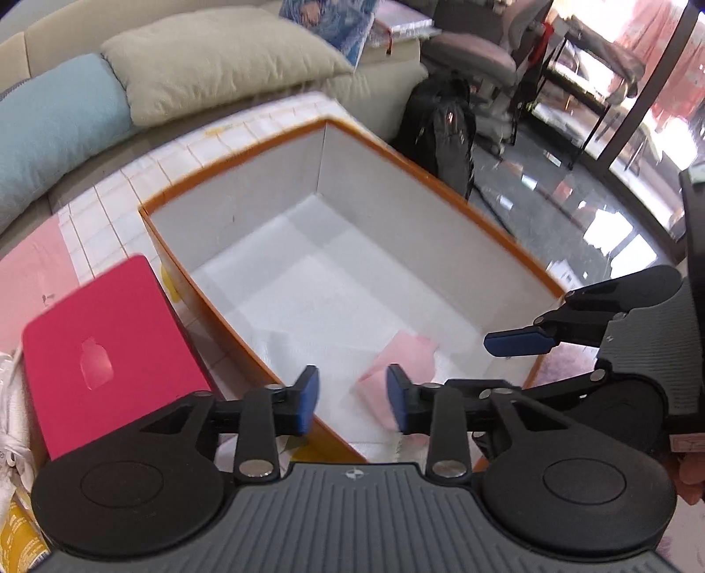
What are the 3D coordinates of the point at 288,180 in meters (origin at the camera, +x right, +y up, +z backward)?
(-0.070, 0.123, -0.340)

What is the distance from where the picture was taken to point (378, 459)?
256 millimetres

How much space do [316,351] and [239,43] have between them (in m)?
0.540

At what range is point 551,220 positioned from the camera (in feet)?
3.852

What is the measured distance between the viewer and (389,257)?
0.367m

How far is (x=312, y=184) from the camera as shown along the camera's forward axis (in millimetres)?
377

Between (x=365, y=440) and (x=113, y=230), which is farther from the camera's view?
(x=113, y=230)

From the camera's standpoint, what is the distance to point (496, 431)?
7.9 cm

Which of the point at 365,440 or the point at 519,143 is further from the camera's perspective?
the point at 519,143

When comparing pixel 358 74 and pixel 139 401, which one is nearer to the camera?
pixel 139 401

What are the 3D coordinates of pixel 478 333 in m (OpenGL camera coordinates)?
(0.135, -0.043, -0.337)

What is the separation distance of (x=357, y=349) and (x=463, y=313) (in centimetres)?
12.4

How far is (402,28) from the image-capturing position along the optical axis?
0.666 meters

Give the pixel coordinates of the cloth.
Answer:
(403, 359)

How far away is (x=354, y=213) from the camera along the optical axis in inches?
14.82

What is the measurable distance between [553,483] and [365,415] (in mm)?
240

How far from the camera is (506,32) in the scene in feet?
3.037

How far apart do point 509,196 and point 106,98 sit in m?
1.315
